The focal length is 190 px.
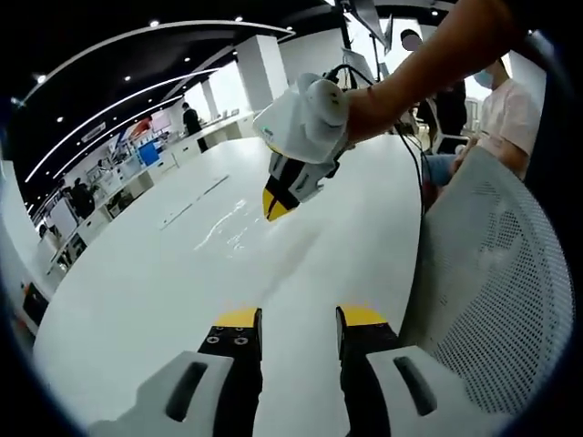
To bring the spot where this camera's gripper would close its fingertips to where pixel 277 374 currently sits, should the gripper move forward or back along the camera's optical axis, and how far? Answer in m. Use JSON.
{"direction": "forward", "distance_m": 0.032}

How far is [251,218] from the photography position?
39.6 centimetres

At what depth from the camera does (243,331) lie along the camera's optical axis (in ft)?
0.26

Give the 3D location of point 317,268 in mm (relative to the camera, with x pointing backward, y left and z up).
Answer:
(-264, -30, -69)

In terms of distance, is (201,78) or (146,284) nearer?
(146,284)

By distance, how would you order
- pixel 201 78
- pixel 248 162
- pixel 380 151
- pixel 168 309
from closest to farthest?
pixel 168 309, pixel 380 151, pixel 248 162, pixel 201 78

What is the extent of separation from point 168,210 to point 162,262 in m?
0.26

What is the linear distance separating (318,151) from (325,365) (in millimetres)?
213

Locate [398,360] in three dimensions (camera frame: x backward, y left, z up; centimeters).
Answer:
(-4.9, -3.8, -5.2)

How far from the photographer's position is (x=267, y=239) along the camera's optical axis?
0.33m

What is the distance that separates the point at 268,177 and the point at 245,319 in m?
0.48

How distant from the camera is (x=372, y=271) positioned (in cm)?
23.8

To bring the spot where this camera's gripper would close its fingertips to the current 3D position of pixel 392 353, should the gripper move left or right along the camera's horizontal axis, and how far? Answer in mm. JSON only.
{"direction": "right", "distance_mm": 39}

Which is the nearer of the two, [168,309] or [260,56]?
[168,309]

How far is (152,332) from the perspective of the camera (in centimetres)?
20.5

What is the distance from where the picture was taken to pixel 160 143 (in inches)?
125.23

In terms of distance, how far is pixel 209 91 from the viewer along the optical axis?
4.92m

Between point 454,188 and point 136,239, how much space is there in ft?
2.56

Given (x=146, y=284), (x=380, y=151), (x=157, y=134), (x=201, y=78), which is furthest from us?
(x=201, y=78)

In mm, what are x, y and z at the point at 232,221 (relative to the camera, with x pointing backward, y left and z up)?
(-400, 137, -6)

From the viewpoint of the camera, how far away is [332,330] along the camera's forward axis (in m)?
0.19

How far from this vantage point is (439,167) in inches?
29.43

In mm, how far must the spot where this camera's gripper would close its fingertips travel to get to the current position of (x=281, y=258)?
170

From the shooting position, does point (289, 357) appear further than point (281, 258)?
No

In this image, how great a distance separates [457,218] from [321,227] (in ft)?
0.73

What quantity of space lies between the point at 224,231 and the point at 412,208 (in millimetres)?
373

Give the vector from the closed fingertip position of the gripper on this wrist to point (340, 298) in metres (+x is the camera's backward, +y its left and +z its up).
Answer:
(-0.096, -0.057, -0.048)
